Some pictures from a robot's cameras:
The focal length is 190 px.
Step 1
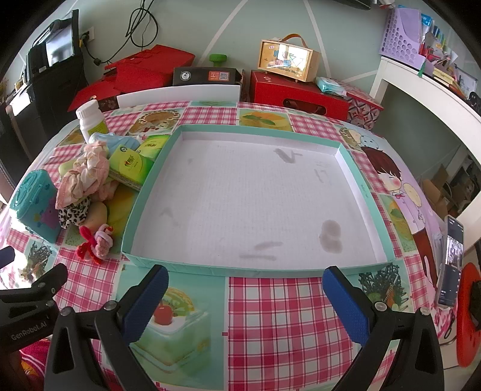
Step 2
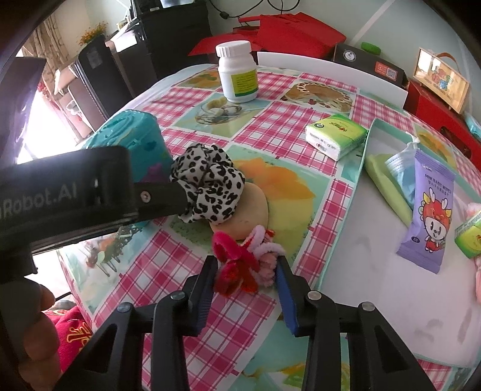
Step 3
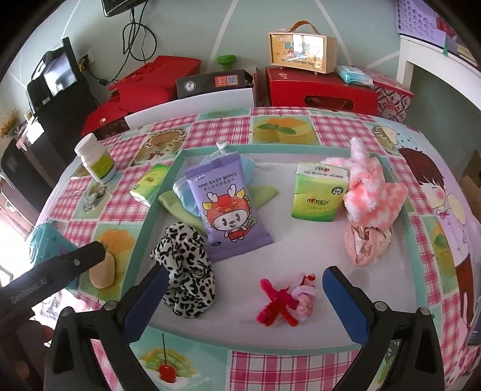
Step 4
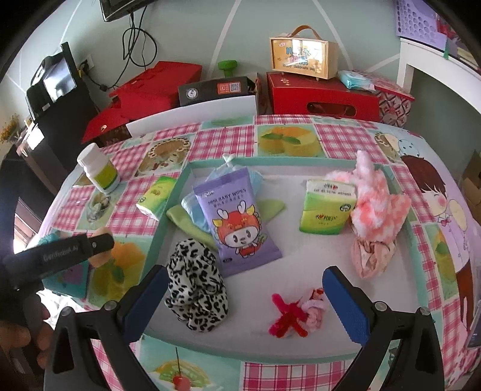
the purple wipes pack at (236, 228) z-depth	0.18m
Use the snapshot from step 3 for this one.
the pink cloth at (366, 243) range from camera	0.14m
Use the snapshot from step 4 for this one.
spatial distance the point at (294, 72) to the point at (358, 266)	0.58m
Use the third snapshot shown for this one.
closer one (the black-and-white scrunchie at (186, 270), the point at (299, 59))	the black-and-white scrunchie at (186, 270)
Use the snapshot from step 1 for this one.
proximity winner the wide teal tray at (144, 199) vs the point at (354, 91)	the wide teal tray at (144, 199)
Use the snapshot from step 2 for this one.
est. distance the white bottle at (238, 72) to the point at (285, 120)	0.10m
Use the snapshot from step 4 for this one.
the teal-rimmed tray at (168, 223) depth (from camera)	0.21m
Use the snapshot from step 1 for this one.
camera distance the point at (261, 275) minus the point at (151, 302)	0.08m
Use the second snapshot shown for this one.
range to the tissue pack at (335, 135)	0.16m
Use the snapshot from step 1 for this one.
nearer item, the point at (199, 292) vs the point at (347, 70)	the point at (199, 292)
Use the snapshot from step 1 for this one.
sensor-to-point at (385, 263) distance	0.16m
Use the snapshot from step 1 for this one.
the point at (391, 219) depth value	0.23m
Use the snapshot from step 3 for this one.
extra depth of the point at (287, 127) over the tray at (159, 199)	0.10m
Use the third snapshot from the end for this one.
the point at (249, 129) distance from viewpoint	0.21m
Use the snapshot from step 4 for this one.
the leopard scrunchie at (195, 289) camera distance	0.15m
